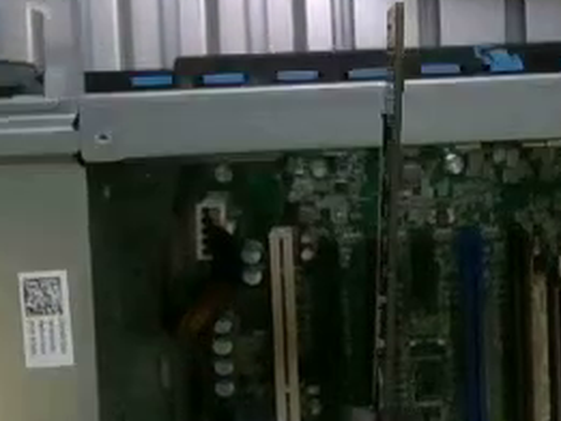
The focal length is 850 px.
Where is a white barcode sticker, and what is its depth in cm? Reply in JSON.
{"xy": [48, 340], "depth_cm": 22.3}
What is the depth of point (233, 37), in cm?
38.8
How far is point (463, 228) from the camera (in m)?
0.37
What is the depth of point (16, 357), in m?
0.22
